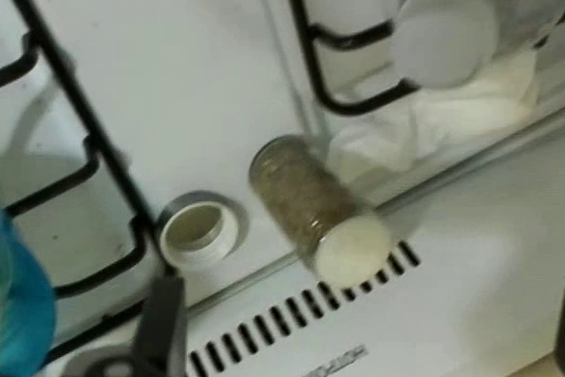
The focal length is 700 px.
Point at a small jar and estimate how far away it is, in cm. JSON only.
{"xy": [304, 198], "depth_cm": 34.2}
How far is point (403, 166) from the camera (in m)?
0.425
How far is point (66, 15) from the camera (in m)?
0.313
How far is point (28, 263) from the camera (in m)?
0.289
